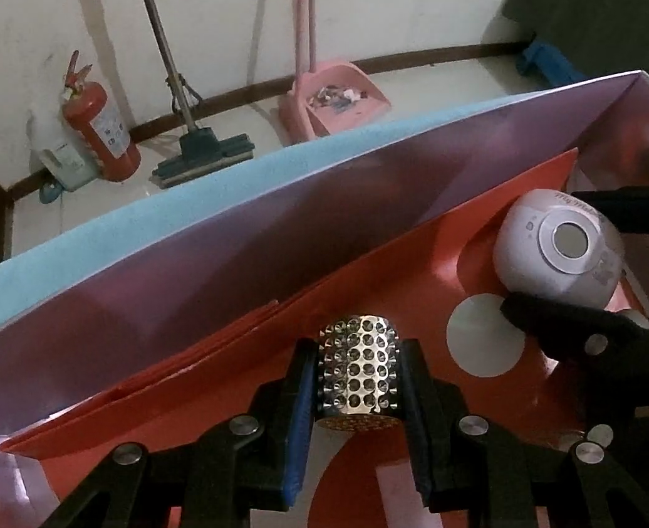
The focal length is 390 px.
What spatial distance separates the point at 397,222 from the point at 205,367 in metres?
0.073

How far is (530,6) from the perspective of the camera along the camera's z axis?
3.116 ft

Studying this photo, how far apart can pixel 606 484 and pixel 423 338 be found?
8.7 centimetres

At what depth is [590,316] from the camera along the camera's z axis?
94 mm

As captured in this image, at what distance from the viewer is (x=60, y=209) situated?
0.985 meters

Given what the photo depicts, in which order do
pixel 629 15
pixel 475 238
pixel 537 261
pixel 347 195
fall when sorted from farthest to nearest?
pixel 629 15 > pixel 475 238 > pixel 537 261 > pixel 347 195

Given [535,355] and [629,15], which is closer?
[535,355]

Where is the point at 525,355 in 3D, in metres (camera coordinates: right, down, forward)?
(0.076, 0.036, 0.130)

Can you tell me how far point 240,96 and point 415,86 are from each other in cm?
57.8

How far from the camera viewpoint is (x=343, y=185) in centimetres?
9.0

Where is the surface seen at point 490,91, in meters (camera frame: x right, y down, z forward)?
(0.585, -0.614, 1.190)

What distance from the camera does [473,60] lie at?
4.136 feet

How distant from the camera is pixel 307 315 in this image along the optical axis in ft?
0.394

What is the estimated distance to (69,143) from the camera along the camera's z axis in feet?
2.821

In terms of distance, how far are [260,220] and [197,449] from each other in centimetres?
5.2

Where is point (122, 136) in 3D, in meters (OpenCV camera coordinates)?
(-0.564, -0.344, 0.924)

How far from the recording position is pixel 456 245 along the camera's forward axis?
14.0 centimetres

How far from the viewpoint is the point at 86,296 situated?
0.075 metres

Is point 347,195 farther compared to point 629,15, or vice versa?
point 629,15

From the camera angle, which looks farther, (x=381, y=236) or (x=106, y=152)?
(x=106, y=152)

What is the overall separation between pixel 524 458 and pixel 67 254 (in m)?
0.186

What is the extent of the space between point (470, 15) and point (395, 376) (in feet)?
4.562

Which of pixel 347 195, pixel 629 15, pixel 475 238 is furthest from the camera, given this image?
pixel 629 15
